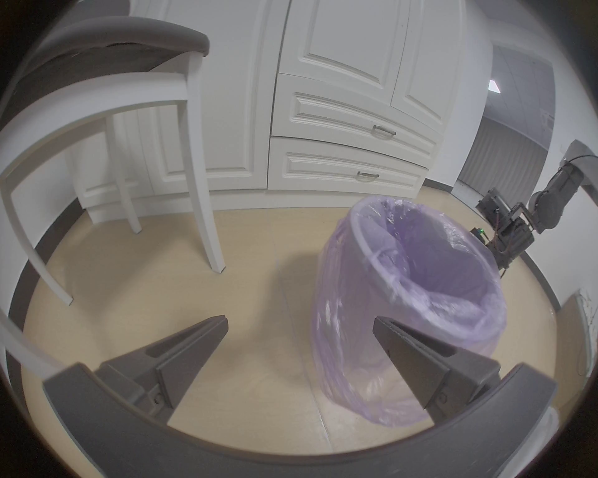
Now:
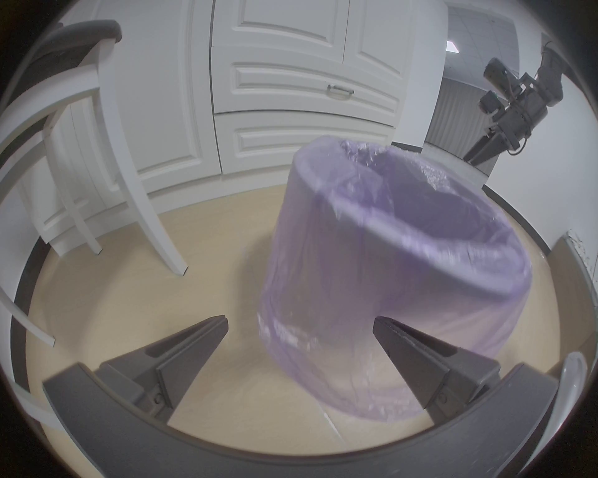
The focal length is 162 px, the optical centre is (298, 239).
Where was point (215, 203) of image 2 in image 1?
[255, 213]
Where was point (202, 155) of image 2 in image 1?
[253, 169]
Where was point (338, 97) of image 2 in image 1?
[381, 137]
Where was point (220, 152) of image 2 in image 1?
[269, 170]
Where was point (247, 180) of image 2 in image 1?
[287, 198]
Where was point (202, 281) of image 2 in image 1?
[236, 282]
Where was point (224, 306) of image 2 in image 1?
[252, 308]
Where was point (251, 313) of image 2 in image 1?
[275, 318]
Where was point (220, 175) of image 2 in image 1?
[265, 189]
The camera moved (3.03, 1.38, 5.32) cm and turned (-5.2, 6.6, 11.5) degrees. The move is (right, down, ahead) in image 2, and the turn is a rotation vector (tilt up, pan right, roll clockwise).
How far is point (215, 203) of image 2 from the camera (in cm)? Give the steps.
In image 1: (255, 213)
Lens distortion: too large to triangulate
Depth by eye: about 49.4 cm
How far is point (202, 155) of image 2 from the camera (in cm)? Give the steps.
In image 1: (253, 169)
Lens distortion: too large to triangulate
Depth by eye: about 39.2 cm
